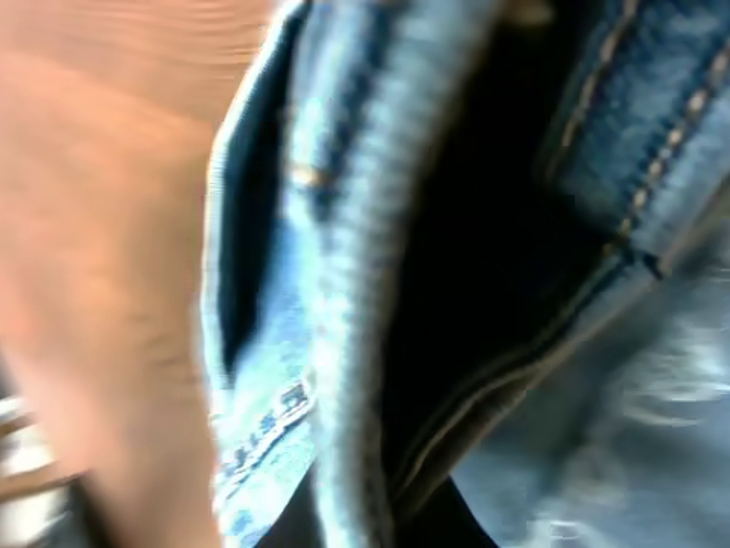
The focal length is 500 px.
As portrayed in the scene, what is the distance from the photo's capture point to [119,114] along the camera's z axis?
1.486 feet

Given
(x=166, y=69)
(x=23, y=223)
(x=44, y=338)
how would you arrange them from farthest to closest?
(x=23, y=223)
(x=44, y=338)
(x=166, y=69)

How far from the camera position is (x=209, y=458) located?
1.154 feet

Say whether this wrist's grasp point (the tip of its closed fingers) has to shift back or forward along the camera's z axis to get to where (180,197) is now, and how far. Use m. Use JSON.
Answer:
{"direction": "forward", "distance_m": 0.283}

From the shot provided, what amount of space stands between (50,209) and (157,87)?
28.5 cm

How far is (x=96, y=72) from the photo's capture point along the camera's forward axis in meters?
0.49

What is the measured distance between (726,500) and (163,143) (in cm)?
40.5

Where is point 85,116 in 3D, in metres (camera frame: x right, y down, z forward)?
(-0.287, -0.162, 0.509)

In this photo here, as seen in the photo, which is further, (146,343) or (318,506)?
(146,343)

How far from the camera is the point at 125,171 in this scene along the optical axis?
44.4 centimetres

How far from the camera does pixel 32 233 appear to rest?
2.100ft

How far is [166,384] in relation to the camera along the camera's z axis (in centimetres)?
39.4

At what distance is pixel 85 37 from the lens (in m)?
0.51

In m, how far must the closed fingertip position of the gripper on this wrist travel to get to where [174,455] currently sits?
0.35

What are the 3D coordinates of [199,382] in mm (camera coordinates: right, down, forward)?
(-119, 79, 359)

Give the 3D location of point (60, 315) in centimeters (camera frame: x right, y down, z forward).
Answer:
(-34.9, 4.8, 56.8)

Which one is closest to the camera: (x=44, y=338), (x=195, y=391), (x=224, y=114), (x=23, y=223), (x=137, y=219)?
(x=224, y=114)

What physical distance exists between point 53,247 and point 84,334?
133mm

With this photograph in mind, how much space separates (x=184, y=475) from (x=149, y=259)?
0.571 feet

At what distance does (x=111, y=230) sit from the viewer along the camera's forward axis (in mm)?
465

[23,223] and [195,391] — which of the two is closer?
[195,391]

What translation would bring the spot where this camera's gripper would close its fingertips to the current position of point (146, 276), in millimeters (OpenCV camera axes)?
(-185, -33, 322)

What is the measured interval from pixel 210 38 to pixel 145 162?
12.6 cm

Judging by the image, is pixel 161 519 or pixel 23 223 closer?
pixel 161 519

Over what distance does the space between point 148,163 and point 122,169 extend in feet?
0.17

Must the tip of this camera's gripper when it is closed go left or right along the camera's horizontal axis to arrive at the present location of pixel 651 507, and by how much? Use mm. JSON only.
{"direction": "right", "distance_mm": 95}

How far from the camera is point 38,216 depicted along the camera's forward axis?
61.9 centimetres
